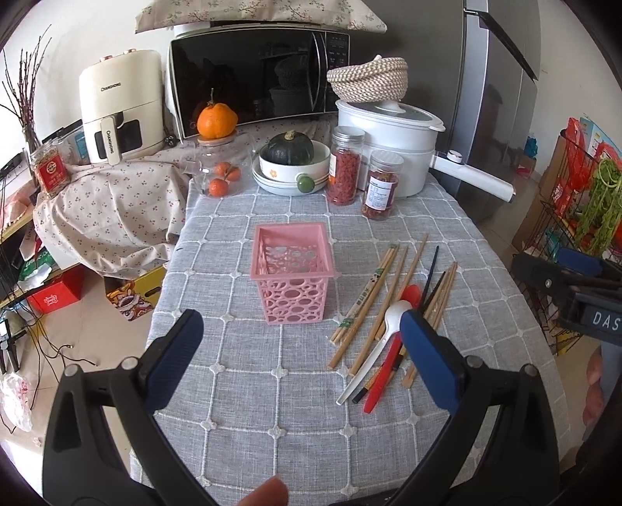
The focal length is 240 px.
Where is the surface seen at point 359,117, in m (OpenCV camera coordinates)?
(0.108, -0.232, 0.384)

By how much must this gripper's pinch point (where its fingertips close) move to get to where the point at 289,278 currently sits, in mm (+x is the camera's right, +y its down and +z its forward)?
(-10, -4, 85)

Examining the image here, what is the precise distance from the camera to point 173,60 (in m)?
0.330

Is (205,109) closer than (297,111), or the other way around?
(205,109)

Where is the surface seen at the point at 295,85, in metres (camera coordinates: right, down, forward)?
(-0.013, -0.399, 0.505)

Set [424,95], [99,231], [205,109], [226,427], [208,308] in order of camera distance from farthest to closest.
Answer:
[424,95] → [99,231] → [205,109] → [208,308] → [226,427]

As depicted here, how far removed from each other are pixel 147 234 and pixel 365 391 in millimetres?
614

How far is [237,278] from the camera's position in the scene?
332 millimetres

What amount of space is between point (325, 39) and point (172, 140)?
1.549ft

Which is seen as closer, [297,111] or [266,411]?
[266,411]

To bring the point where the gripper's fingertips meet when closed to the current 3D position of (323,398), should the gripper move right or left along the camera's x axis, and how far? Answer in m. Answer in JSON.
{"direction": "right", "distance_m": 0.025}

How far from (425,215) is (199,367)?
46.6cm

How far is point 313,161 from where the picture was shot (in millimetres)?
488

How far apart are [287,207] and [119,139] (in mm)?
448

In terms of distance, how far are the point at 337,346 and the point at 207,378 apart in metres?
0.154

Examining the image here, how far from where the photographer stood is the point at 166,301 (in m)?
0.297

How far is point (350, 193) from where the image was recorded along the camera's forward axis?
446 millimetres

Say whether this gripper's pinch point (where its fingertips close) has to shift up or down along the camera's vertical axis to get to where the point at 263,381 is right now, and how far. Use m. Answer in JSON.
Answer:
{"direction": "down", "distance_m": 0.113}

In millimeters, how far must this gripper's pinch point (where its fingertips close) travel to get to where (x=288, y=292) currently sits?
107

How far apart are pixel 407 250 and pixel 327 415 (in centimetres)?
28.2

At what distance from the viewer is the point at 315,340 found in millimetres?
267

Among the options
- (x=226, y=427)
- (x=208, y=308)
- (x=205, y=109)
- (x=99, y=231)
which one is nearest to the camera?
(x=226, y=427)

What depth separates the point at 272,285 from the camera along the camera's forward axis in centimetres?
22.6

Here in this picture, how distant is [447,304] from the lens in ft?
0.959

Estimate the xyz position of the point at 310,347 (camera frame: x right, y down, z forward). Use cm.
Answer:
(1.1, 11.9, 25.9)

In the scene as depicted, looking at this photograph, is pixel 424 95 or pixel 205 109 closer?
pixel 205 109

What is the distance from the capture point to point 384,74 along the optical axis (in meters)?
0.339
